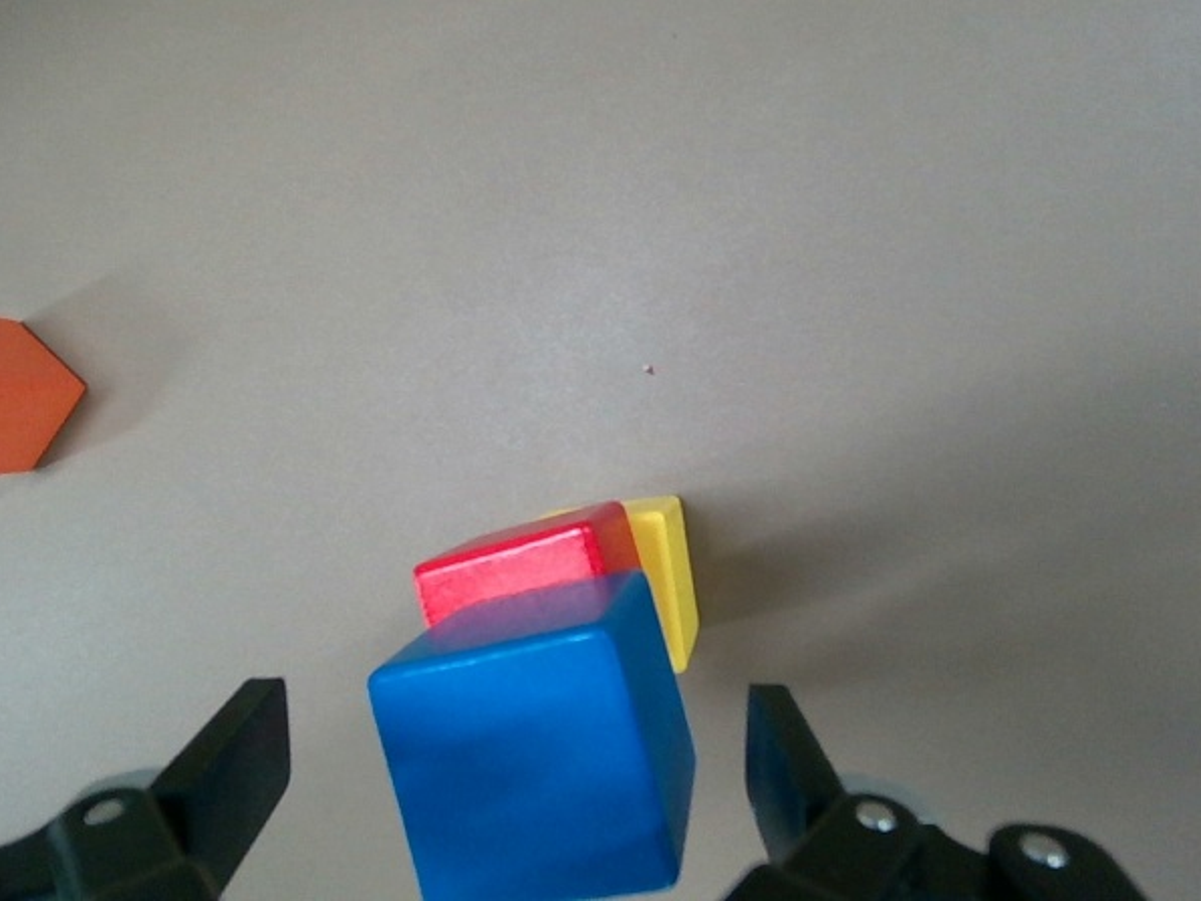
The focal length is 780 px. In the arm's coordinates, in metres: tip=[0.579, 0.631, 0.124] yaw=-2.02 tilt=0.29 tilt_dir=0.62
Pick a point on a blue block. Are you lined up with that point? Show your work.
Blue block: pixel (535, 728)
Spot straight below the gripper: (526, 704)
Gap right in the image: about 0.009 m
Gap up in the image: about 0.003 m
Image right, in the arm's axes = (cos(yaw), sin(yaw)) = (cos(-2.02), sin(-2.02)) = (-0.434, -0.901)
Image up, in the arm's axes = (-sin(yaw), cos(yaw)) = (0.901, -0.434)
Move = gap right * image right + gap up * image up = 0.009 * (-0.434, -0.901) + 0.003 * (0.901, -0.434) = (-0.001, -0.009) m
New position = tip + move = (0.579, 0.631) + (-0.001, -0.009) = (0.578, 0.622) m
Length of the move = sqrt((-0.001)^2 + (-0.009)^2) = 0.009 m
Lined up (within 0.02 m)? 0.009 < 0.02, so yes
